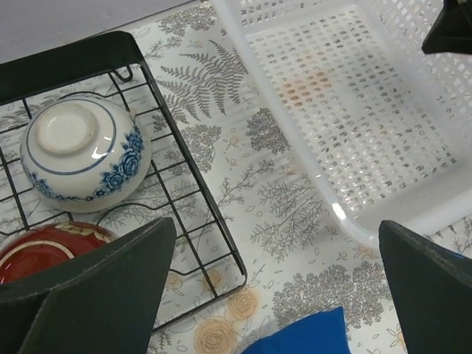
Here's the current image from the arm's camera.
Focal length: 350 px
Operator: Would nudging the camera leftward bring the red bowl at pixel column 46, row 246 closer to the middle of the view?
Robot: yes
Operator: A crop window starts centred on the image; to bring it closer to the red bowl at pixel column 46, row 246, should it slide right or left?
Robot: left
